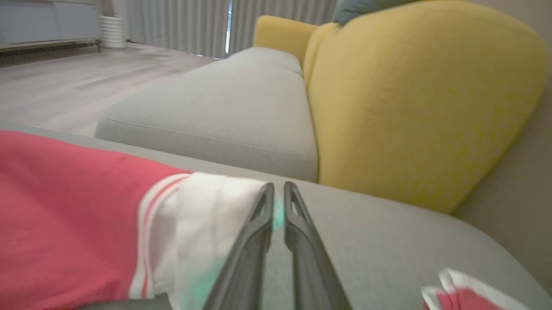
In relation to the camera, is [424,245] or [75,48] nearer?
[424,245]

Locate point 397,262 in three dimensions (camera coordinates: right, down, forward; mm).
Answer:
(138, 103, 238)

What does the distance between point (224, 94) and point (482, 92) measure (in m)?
0.60

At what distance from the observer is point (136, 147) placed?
0.36 m

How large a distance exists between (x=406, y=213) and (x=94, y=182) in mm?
392

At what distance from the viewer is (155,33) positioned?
3.17m

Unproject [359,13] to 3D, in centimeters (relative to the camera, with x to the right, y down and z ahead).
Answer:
(30.9, -58.9, 77.1)

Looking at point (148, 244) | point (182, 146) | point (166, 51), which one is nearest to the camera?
point (148, 244)

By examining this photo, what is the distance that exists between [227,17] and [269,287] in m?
3.75

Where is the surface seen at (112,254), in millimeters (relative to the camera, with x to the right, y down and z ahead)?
(-122, 61, 154)

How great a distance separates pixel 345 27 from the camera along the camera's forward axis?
2.503 feet

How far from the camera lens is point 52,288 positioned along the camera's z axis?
139 mm

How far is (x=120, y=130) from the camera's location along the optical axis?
18.88 inches

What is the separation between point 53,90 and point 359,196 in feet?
6.49

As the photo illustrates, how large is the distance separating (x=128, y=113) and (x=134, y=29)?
12.512 feet

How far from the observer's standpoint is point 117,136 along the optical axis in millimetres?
480

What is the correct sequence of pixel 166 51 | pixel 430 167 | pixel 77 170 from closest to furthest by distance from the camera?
pixel 77 170, pixel 430 167, pixel 166 51

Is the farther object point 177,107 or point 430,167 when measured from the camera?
point 177,107

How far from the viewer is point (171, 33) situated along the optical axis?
3169 millimetres

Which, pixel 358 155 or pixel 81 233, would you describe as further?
pixel 358 155

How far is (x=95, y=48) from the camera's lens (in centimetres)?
254.0

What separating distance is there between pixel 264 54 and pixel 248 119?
1522 millimetres

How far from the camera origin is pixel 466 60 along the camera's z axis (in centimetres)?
31.1
